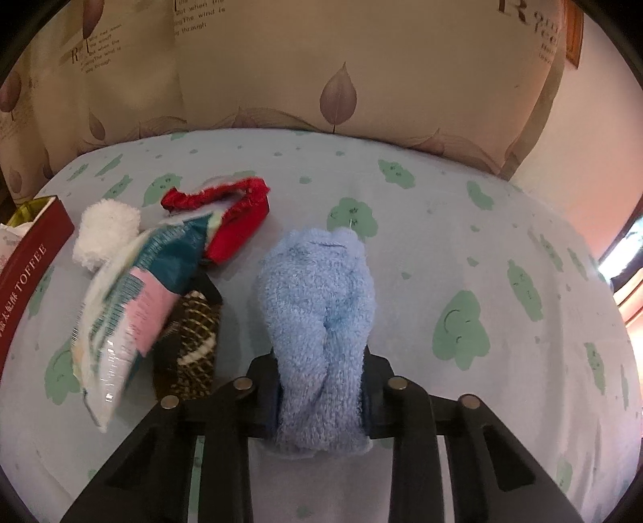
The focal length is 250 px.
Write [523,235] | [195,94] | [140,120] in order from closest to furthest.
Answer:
[523,235] → [195,94] → [140,120]

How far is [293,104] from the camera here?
29.5cm

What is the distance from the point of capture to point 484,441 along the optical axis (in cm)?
4.6

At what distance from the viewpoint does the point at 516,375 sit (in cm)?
12.4

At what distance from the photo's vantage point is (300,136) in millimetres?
318

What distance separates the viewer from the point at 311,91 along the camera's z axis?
275mm

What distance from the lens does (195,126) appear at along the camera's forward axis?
327 millimetres

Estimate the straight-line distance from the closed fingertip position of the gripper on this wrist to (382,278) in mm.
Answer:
68

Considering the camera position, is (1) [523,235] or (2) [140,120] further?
(2) [140,120]

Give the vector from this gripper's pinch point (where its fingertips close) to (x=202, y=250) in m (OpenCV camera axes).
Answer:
(-0.072, -0.050, 0.007)

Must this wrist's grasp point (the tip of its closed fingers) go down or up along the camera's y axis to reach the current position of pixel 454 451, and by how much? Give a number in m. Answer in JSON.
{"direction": "down", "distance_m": 0.019}

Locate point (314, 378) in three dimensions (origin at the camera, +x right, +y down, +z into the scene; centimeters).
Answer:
(-0.2, 3.7, 8.2)

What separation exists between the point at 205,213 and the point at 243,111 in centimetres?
26.3

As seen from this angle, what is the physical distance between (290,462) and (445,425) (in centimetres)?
7.5

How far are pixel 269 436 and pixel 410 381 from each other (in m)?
0.051

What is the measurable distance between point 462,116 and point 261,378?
1.238 feet

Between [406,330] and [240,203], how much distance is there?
5.26 inches

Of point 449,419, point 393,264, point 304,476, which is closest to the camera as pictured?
point 449,419

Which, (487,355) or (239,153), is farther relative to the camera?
(239,153)

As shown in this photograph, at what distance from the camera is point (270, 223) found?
0.197 m

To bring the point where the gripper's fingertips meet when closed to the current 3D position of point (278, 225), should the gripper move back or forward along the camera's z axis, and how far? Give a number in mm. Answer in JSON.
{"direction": "forward", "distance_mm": 67}

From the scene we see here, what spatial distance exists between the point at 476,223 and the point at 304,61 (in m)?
0.298

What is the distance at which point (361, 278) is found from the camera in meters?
0.113

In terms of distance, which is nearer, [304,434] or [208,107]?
[304,434]

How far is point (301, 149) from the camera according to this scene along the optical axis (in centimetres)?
29.3

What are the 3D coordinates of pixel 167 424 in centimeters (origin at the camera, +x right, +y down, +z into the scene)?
(-4.6, 4.5, 5.4)

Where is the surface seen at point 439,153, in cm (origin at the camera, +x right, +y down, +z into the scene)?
(18.0, -18.2, 31.2)
